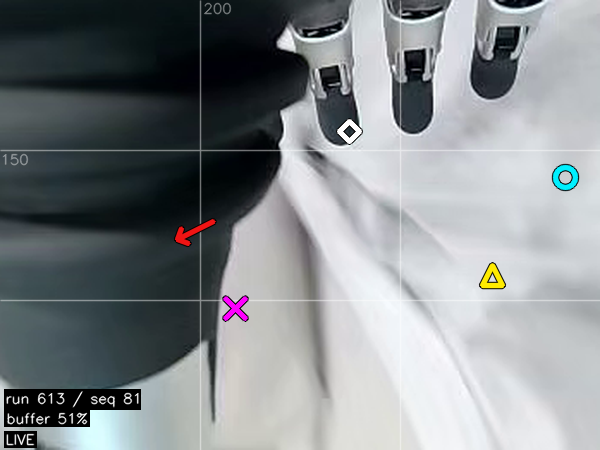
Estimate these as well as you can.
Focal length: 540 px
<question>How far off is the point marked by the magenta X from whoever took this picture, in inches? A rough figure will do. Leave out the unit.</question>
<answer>17</answer>
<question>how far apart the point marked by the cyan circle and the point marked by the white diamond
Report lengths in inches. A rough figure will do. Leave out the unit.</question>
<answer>8</answer>
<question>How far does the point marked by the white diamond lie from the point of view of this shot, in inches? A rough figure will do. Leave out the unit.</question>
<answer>8</answer>
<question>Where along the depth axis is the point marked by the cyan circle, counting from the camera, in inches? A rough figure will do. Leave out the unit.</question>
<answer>13</answer>
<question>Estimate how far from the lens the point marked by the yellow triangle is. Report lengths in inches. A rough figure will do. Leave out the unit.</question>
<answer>14</answer>
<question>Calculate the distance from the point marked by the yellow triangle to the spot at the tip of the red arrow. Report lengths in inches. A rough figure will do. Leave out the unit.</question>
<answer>12</answer>
